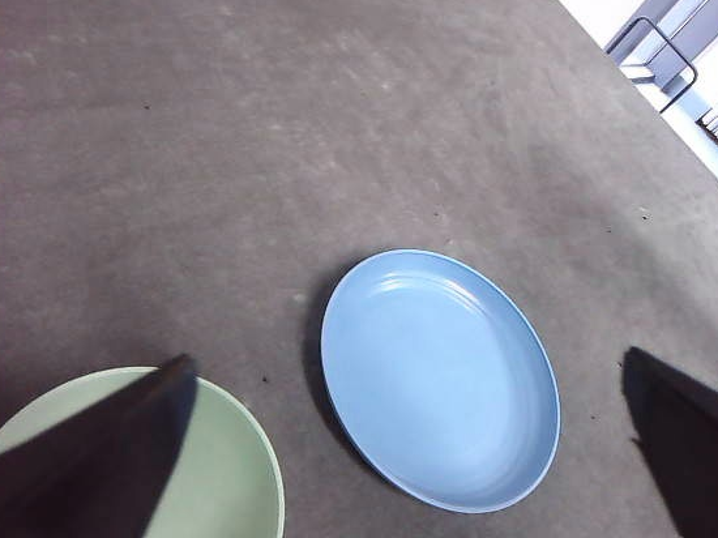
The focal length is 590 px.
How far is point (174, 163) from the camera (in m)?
0.452
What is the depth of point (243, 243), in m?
0.439
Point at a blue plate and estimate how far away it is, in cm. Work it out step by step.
Pixel: (441, 381)
Endpoints: (361, 262), (519, 499)
Size in pixels = sqrt((519 - 361)^2 + (499 - 262)^2) = 285 px
Real size: about 19.7 cm
Depth = focal length * real size / size in pixels = 590 * 19.7 / 285 = 40.8 cm
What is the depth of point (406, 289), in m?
0.480
